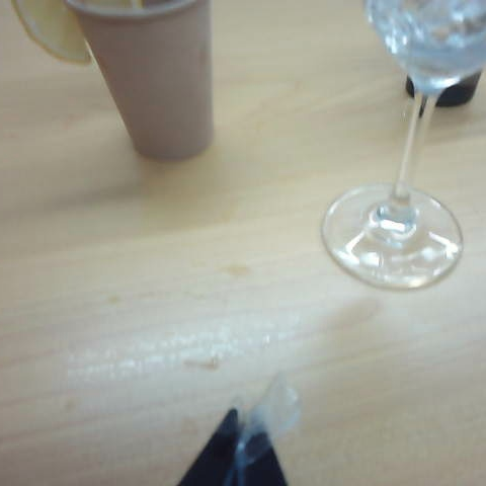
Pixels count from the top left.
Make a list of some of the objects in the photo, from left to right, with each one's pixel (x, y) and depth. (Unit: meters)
- lemon slice: [50, 23], 0.231 m
- pinkish-brown cup: [154, 60], 0.234 m

